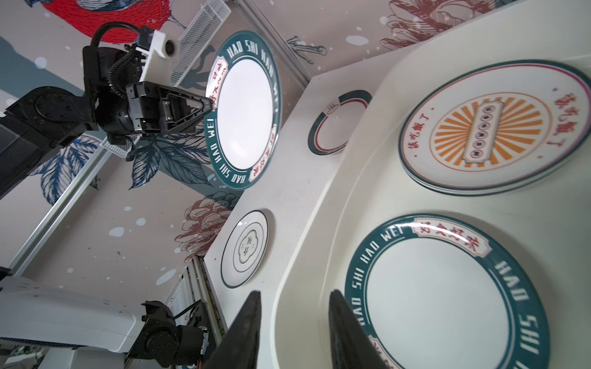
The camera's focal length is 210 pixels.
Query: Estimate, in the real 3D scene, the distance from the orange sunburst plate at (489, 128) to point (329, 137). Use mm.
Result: ~295 millimetres
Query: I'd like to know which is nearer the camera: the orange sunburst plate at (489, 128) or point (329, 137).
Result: The orange sunburst plate at (489, 128)
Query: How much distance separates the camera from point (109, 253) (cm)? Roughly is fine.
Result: ~60 centimetres
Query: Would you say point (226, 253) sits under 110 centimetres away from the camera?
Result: Yep
